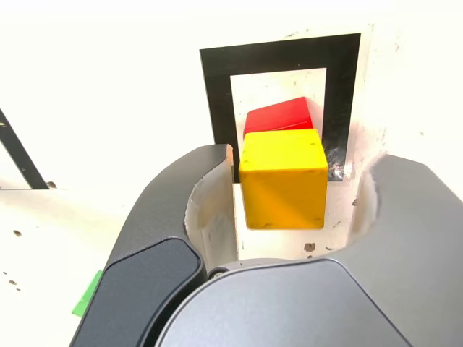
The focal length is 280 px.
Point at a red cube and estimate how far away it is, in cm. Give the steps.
Location: (278, 116)
Opposite edges: (246, 119), (310, 112)
Size in the image = √((310 − 246)² + (119 − 112)²) = 64 px
Actual size ≈ 4.2 cm
Distance = focal length × actual size / size in the image = 280 × 4.2 / 64 = 18.4 cm
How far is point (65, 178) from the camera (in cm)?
26.0
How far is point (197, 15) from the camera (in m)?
0.170
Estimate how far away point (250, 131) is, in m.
0.172
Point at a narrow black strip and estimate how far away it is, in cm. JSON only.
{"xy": [18, 155], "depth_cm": 25.2}
